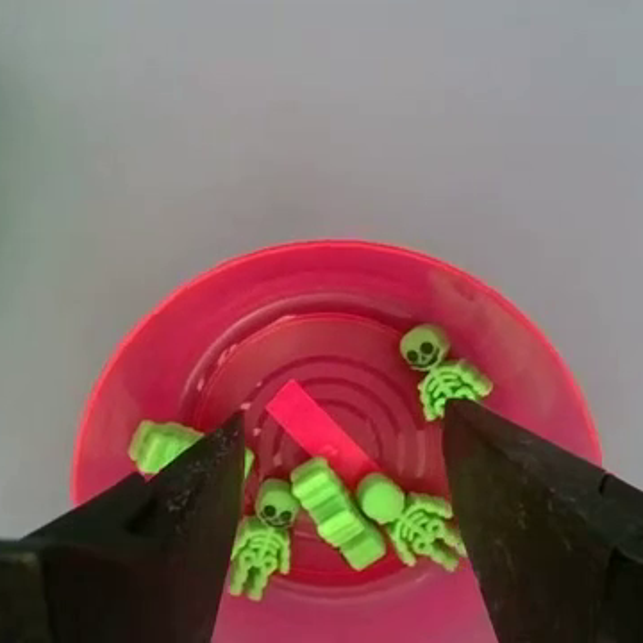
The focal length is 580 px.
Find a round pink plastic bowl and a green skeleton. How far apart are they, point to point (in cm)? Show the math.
Round pink plastic bowl: pixel (299, 313), depth ≈ 16.4 cm
Green skeleton: pixel (259, 556), depth ≈ 16.2 cm
Offset in the image plane ≈ 6.9 cm
Depth offset = 16.4 - 16.2 = 0.2 cm
Distance = √(offset in the image plane² + depth offset²) = √(6.9² + 0.2²) = 6.9 cm
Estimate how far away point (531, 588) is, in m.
0.07
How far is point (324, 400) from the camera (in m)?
0.17
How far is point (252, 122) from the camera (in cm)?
16.6
